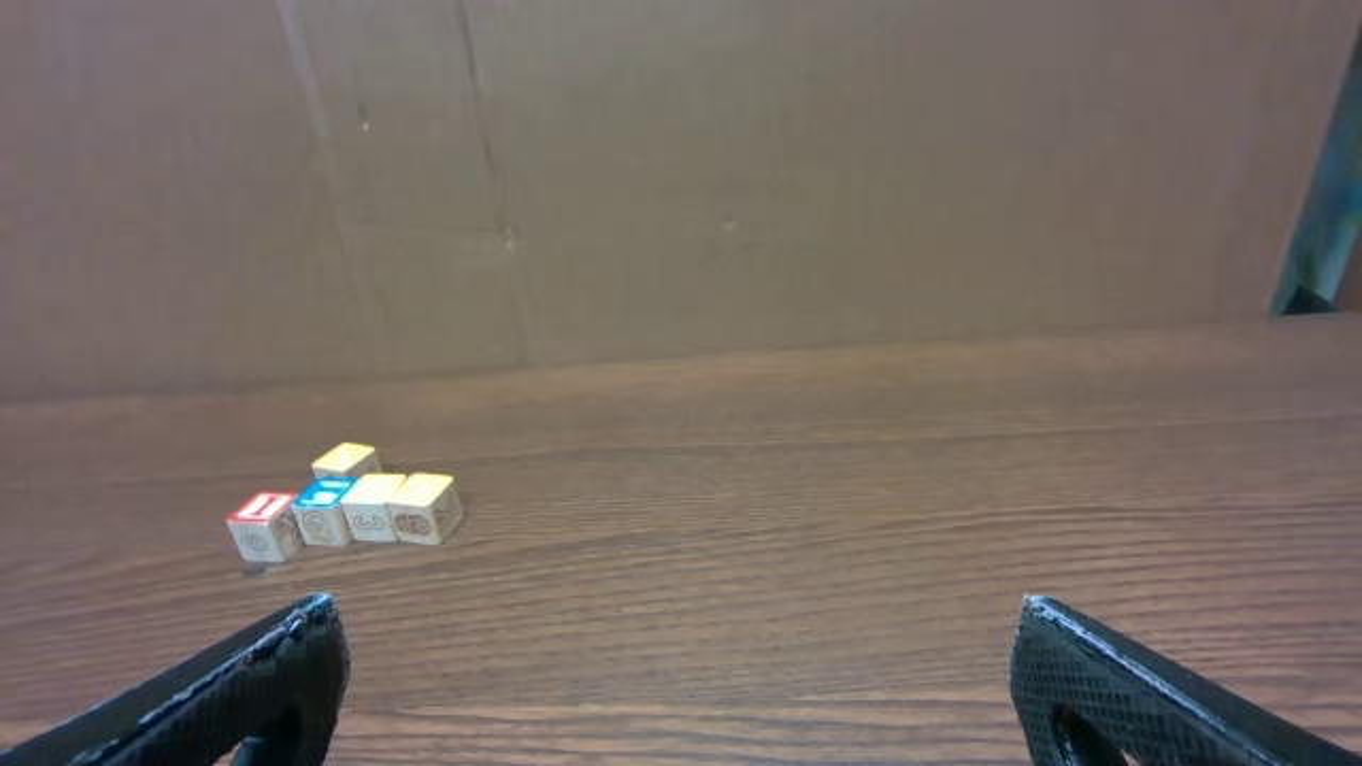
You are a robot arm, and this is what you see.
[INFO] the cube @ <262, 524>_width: 4 centimeters
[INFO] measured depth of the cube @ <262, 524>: 40 centimeters
